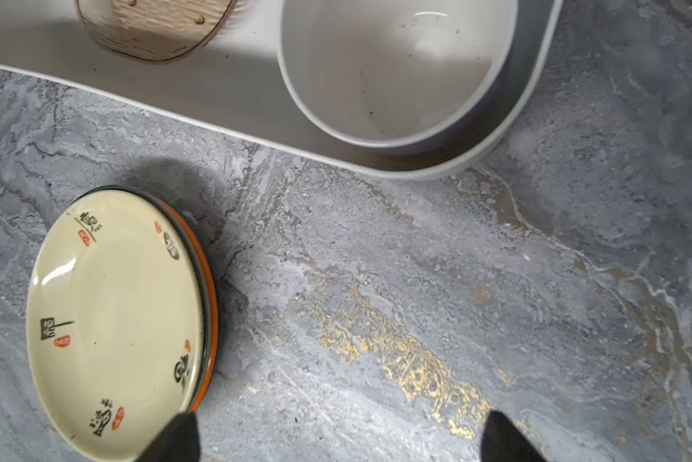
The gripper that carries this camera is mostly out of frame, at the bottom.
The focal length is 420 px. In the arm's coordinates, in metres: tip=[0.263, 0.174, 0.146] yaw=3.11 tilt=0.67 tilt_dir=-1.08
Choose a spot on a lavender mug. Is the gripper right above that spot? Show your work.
Lavender mug: pixel (399, 10)
Going straight down, the gripper lands at: (429, 326)
Offset right in the picture ≈ -0.008 m
Offset up in the picture ≈ 0.154 m
Picture right, in the arm's axes = (cos(yaw), sin(yaw)) = (cos(3.11), sin(3.11)) = (-1.000, 0.032)
Picture up, in the arm's axes = (-sin(yaw), cos(yaw)) = (-0.032, -1.000)
Move = offset right · picture right + offset up · picture up = -0.008 · (-1.000, 0.032) + 0.154 · (-0.032, -1.000) = (0.003, -0.154) m
New position = tip + move = (0.263, 0.174) + (0.003, -0.154) = (0.266, 0.020) m
Distance to move = √(0.003² + (-0.154)²) = 0.154 m
Lined up (within 0.02 m)? 0.154 ≥ 0.02, so no
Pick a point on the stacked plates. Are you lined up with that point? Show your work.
Stacked plates: pixel (117, 319)
Going straight down, the gripper lands at: (429, 326)
Offset right in the picture ≈ -0.209 m
Offset up in the picture ≈ -0.007 m
Picture right, in the arm's axes = (cos(yaw), sin(yaw)) = (cos(3.11), sin(3.11)) = (-1.000, 0.032)
Picture up, in the arm's axes = (-sin(yaw), cos(yaw)) = (-0.032, -1.000)
Move = offset right · picture right + offset up · picture up = -0.209 · (-1.000, 0.032) + (-0.007) · (-0.032, -1.000) = (0.209, 0.000) m
New position = tip + move = (0.263, 0.174) + (0.209, 0.000) = (0.472, 0.174) m
Distance to move = √(0.209² + 0.000²) = 0.209 m
Lined up (within 0.02 m)? 0.209 ≥ 0.02, so no
